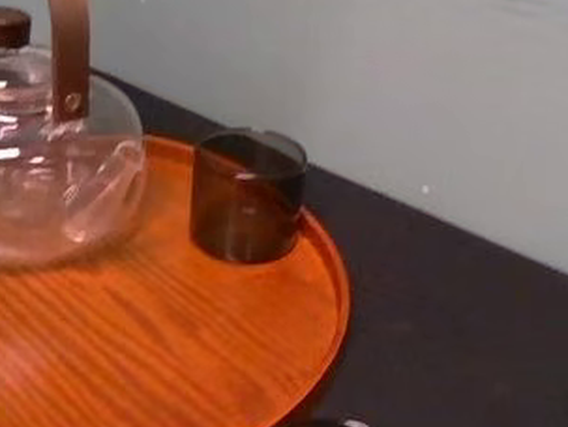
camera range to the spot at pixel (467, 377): 37.3 centimetres
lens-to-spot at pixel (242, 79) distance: 62.2 centimetres
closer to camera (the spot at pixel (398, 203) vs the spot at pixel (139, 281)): The spot at pixel (139, 281)
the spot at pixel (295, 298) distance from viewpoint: 41.5 centimetres
